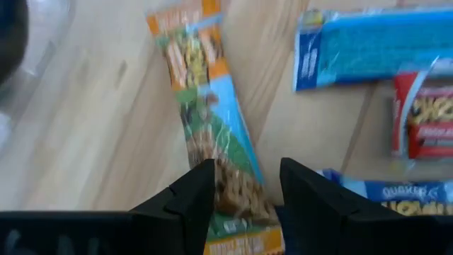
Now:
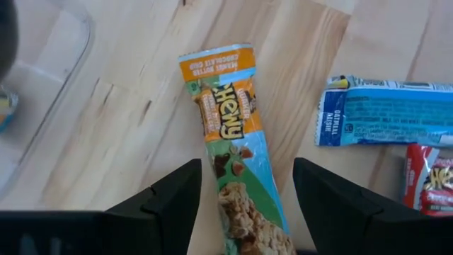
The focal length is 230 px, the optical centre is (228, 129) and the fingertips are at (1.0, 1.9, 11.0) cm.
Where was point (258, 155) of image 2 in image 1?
[225, 99]
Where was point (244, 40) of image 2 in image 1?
out of view
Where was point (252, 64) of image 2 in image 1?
[217, 9]
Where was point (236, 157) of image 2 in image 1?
[203, 103]
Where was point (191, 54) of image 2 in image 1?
[156, 7]
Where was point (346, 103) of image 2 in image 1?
[322, 40]
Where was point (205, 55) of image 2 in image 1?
[170, 6]
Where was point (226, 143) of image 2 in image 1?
[192, 89]
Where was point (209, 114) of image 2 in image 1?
[175, 64]
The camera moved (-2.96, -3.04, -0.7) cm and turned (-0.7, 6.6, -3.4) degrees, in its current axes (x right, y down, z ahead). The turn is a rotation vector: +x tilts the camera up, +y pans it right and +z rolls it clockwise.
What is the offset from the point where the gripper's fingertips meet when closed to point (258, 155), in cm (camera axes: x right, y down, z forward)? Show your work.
Match in image 1: (225, 99)
Lens distortion: small
Without the rotation = (225, 99) rotated by (0.7, -6.6, 3.4) degrees = (200, 95)
Shift in y = 95 − 155 = -60 px
Pixels from centre = 95 − 129 = -34 px
Depth = (focal length × move down − pixels from centre × move ahead) / shift = (230 × (-3.04) − (-34) × (-0.7)) / (-60) = (-699.2 − 23.8) / (-60) = -723 / (-60) = 12.1 cm
Right of the camera = (x − centre x) × depth / focal length = (258 − 228) × 12.1 / 230 = 1.6 cm
Down from the camera = (y − centre y) × depth / focal length = (155 − 129) × 12.1 / 230 = 1.4 cm
From the fingertips = (right, down, depth) − fingertips = (1.6, 1.4, 12.1) − (1.0, 1.9, 11.0) = (0.6, -0.5, 1.1) cm
Between the fingers? maybe
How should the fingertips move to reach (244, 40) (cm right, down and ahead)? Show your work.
Match in image 1: out of view, so can't triangulate
Estimated depth ≈ 14.4 cm
Right of the camera = (x − centre x) × depth / focal length = (244 − 228) × 14.4 / 230 = 1.0 cm
Down from the camera = (y − centre y) × depth / focal length = (40 − 129) × 14.4 / 230 = -5.6 cm
From the fingertips = (right, down, depth) − fingertips = (1.0, -5.6, 14.4) − (1.0, 1.9, 11.0) = (0.0, -7.5, 3.4) cm
Between the fingers? no
